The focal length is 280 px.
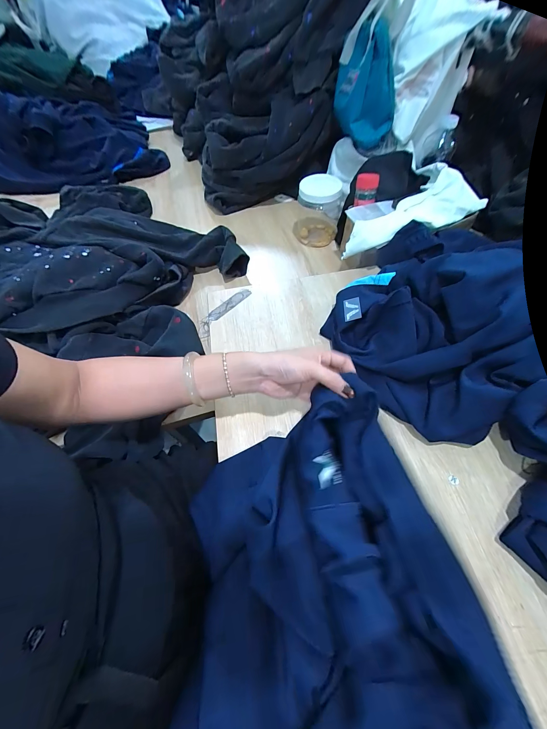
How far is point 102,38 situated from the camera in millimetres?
1106

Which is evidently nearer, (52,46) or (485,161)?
(485,161)

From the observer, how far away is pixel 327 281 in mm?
560

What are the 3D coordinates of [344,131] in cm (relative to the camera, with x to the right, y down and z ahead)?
(16.2, -53.4, 63.6)

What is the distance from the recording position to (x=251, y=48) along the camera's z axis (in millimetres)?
615

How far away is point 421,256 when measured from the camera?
47.1cm

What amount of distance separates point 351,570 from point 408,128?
0.798m

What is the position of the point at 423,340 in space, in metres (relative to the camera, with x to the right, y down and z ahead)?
(0.230, -0.037, 0.425)

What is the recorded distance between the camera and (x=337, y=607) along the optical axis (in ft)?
0.798

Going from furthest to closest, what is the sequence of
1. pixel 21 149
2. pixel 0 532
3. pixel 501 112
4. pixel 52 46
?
pixel 52 46 > pixel 21 149 > pixel 501 112 > pixel 0 532

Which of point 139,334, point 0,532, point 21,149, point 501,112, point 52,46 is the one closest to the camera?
point 0,532

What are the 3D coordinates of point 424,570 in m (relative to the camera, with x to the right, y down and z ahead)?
(0.136, 0.186, 0.251)

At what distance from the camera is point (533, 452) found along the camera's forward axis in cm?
32.4

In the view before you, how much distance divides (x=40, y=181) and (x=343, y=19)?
89.3 cm

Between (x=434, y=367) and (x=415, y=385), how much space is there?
0.120ft

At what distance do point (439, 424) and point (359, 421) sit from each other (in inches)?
5.55

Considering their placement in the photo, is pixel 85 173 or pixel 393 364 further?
pixel 85 173

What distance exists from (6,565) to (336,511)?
0.248 m

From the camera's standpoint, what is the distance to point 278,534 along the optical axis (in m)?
0.313

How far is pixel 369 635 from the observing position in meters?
0.227

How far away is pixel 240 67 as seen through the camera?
665 millimetres

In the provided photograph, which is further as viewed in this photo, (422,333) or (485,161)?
(485,161)

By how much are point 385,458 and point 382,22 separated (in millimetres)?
744
